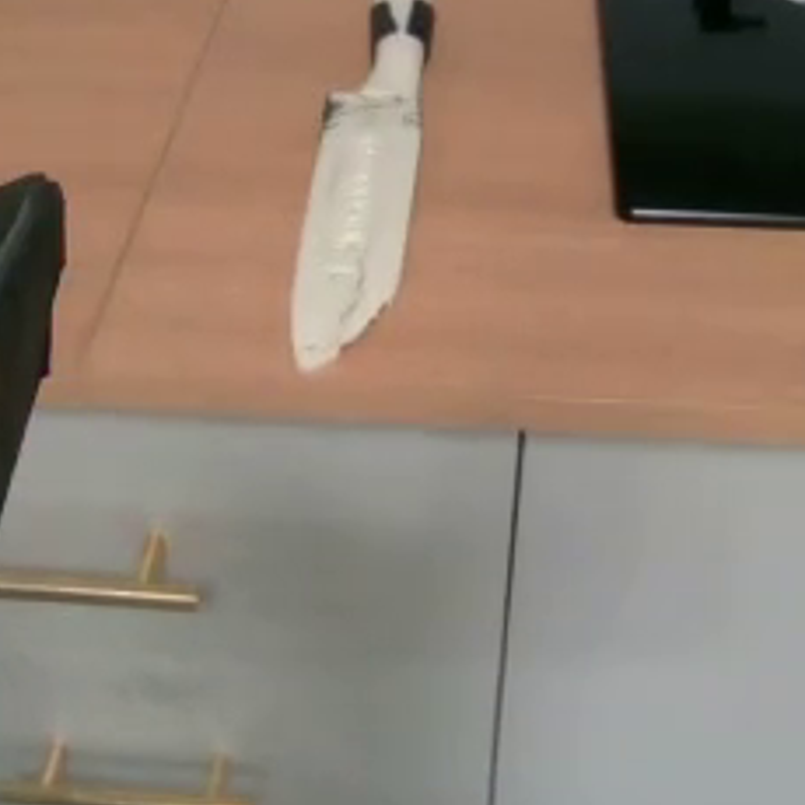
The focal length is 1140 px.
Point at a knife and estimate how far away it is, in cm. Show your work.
Position in the image: (372, 120)
Edge pixels: (321, 157), (414, 173)
Apparent size = √((414 - 321)² + (173 - 157)²) = 94 px
Actual size ≈ 3.9 cm
Depth = focal length · actual size / apparent size = 1140 · 3.9 / 94 = 47.3 cm
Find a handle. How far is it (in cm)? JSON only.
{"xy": [15, 586], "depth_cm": 50.3}
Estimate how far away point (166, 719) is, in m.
0.626
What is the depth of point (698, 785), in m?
0.653
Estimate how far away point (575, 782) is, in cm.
65.7
